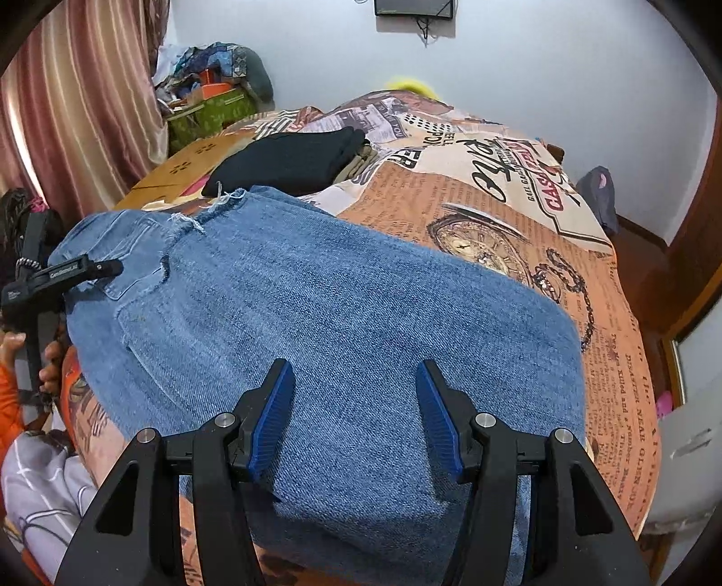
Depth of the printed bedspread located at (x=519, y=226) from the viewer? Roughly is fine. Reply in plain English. It's roughly 0.32 m from the lens.
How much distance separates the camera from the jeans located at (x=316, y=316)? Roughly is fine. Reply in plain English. That's 0.13 m.
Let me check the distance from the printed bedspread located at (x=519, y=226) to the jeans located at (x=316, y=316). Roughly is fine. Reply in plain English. ~0.32 m
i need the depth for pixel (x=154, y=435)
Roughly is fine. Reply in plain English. Estimated at 0.06 m.
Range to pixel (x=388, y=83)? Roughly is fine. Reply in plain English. The camera is 1.21 m from pixel (x=388, y=83).
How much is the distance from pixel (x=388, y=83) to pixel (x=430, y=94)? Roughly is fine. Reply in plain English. Just about 0.24 m.
